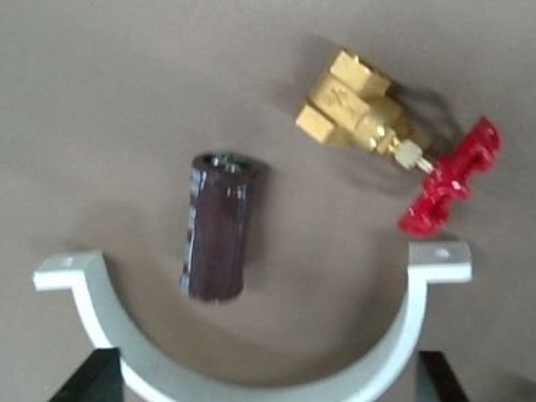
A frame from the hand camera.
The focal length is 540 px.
What two moves in the plane normal to the approach direction would put the TCP in line with the brass valve at pixel [347, 109]? A rough figure will do.
In its own frame, the gripper should go toward the brass valve at pixel [347, 109] by 3 centimetres right and 9 centimetres up.
In the tool frame, where vertically is the dark brown electrolytic capacitor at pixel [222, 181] compared with the gripper's line of pointing? A rough figure will do.
To bring the jaws onto the dark brown electrolytic capacitor vertically in the wrist view, the gripper should travel 6 centimetres up.
Which way should I jog the tool to line it up with the dark brown electrolytic capacitor, left or right?
From the hand's current position, the dark brown electrolytic capacitor is to the left.
If the hand keeps moving straight where it points, how far until the fingertips are level with the brass valve at pixel [347, 109]? A rough figure will do.
Measured along the approach axis, the fingertips are short of the brass valve at pixel [347, 109] by 5 centimetres.
how far ahead along the gripper direction is the dark brown electrolytic capacitor
A rough figure will do.
The gripper's remaining advance to be level with the dark brown electrolytic capacitor is 6 centimetres.
